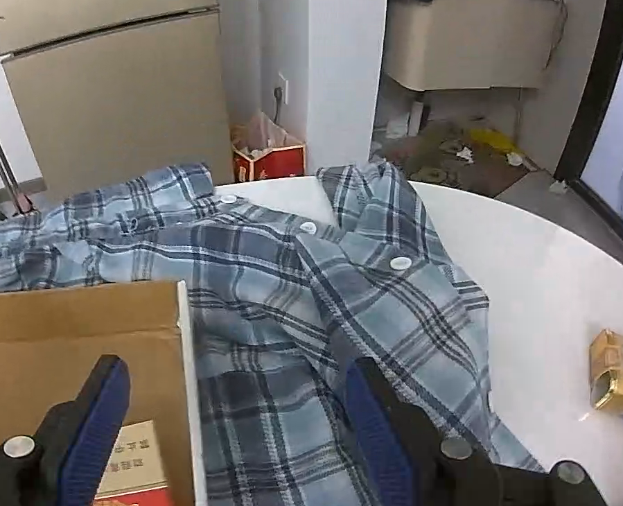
<question>Nearer to camera: the surface at <418, 126>, or the surface at <335, 387>?</question>
<answer>The surface at <335, 387>.</answer>
<question>Find the real distance, not the image one, between the surface at <371, 432> and the surface at <418, 126>.</question>
<answer>192.3cm.</answer>
<question>Judging from the image, how far is the surface at <335, 387> from the surface at <461, 328>?</question>
<answer>7.4cm.</answer>
